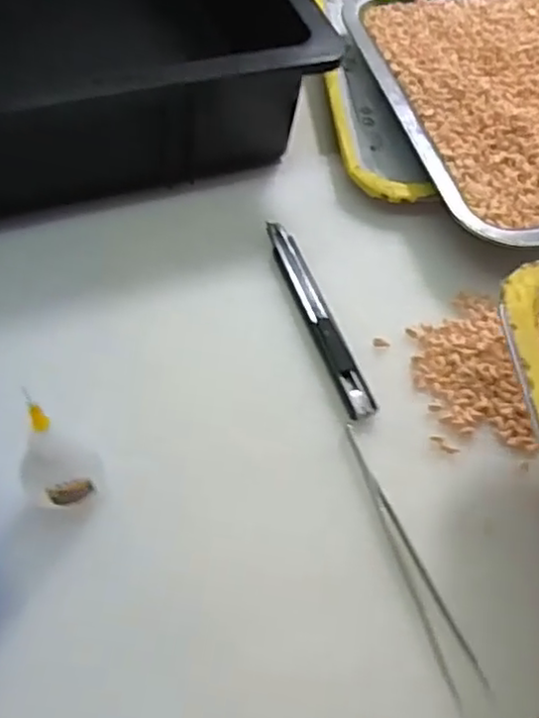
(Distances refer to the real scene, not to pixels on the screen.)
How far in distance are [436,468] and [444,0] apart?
1.219ft

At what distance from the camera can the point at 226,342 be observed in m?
0.38

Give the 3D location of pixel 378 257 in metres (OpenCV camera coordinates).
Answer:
(0.068, -0.063, 0.423)

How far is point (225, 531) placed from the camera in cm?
33.7

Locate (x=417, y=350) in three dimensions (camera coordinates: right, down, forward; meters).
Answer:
(0.083, -0.005, 0.385)

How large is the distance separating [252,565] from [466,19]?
41.5cm

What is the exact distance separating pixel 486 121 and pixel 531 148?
0.114 ft

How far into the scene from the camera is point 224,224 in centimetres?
41.7

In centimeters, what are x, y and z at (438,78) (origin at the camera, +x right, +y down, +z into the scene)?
(11.5, -19.1, 45.7)

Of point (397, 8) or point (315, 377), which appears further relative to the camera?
point (397, 8)

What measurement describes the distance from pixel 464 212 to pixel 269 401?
6.46 inches

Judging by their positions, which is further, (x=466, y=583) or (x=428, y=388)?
(x=428, y=388)

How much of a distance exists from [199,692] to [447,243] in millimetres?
291

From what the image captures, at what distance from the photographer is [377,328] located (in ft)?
1.28

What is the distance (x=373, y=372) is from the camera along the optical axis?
374mm

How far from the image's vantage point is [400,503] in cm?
33.6

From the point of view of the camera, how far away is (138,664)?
0.997ft

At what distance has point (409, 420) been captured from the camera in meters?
0.36

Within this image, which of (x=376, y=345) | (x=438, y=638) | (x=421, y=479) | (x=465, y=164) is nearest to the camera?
(x=438, y=638)

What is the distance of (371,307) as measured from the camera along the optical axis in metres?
0.40

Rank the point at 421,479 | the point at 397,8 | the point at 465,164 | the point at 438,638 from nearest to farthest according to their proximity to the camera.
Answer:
the point at 438,638, the point at 421,479, the point at 465,164, the point at 397,8

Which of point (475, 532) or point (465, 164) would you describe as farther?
point (465, 164)
